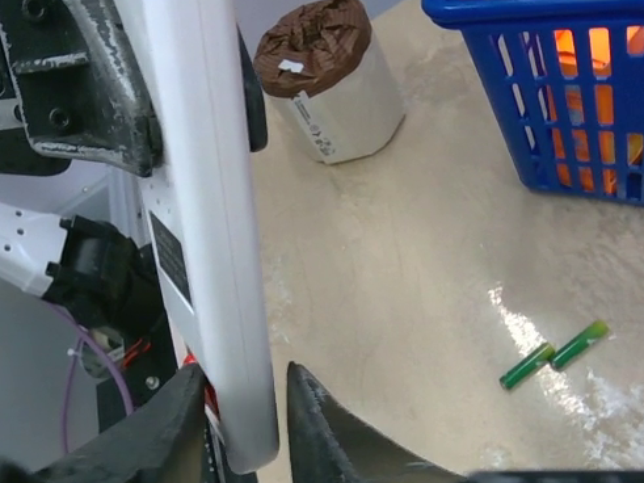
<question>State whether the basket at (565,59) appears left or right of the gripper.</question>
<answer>right</answer>
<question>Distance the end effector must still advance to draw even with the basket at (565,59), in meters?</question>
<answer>0.217m</answer>
